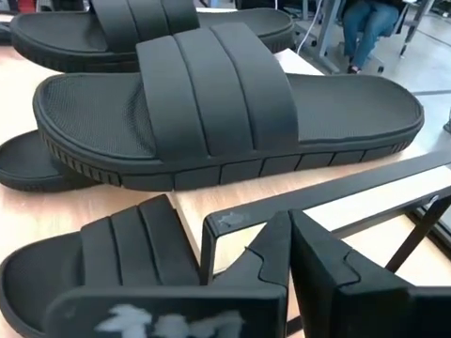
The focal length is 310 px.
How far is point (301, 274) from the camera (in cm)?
8.6
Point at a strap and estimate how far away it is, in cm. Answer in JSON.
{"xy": [222, 108], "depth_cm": 14.5}
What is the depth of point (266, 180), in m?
0.178
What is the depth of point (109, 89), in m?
0.181
